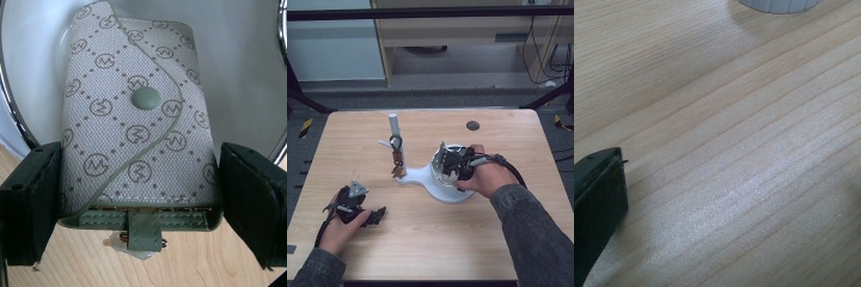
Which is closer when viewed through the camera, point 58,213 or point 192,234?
point 58,213

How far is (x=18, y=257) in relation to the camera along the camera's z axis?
2.60 inches

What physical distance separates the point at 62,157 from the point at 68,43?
0.096 metres

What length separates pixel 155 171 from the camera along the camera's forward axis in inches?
3.35

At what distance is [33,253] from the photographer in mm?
66

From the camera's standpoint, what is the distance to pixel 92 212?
0.084 metres

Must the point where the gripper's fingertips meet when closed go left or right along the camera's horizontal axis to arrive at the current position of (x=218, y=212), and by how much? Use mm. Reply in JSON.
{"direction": "right", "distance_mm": 27}

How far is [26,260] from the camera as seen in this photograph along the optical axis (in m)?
0.067

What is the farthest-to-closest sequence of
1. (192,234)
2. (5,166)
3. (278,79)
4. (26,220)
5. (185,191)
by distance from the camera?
(192,234), (5,166), (278,79), (185,191), (26,220)

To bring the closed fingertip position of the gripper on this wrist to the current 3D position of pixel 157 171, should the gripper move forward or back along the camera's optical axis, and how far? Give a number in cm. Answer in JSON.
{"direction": "back", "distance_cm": 2.7}

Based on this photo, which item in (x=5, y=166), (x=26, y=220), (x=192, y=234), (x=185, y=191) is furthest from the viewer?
(x=192, y=234)

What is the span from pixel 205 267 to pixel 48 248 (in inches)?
6.77

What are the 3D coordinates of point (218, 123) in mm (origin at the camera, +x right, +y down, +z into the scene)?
(33, -9, 121)

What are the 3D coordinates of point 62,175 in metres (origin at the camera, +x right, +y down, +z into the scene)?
(-0.027, 0.011, 0.085)

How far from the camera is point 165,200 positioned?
8.2 centimetres

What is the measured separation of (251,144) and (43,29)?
122 millimetres

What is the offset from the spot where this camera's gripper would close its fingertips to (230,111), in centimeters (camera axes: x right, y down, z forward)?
(4.0, -2.0, 0.4)

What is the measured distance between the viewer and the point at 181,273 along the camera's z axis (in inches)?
10.32

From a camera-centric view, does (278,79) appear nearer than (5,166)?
Yes

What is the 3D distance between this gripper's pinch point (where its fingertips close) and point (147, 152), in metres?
0.026

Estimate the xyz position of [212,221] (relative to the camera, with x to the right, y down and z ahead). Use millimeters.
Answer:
(23, 26, 89)

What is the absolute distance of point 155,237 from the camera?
8.1 cm

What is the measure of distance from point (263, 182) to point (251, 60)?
2.82 inches

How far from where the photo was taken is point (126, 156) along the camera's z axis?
0.282 ft

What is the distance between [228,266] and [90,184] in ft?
0.898

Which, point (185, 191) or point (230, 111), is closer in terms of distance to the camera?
point (185, 191)

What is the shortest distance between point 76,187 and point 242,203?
2.02 inches
